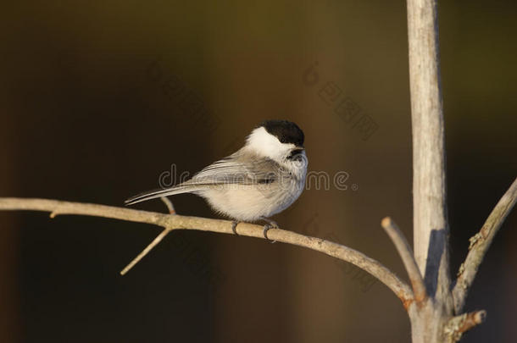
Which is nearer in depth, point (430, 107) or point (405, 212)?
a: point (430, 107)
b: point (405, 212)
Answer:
a
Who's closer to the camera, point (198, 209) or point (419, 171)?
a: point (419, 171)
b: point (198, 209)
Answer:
a
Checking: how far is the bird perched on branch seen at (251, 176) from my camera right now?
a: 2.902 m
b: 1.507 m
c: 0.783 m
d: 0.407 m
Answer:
d
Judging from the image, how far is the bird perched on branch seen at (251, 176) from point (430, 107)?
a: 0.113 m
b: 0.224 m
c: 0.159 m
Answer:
c
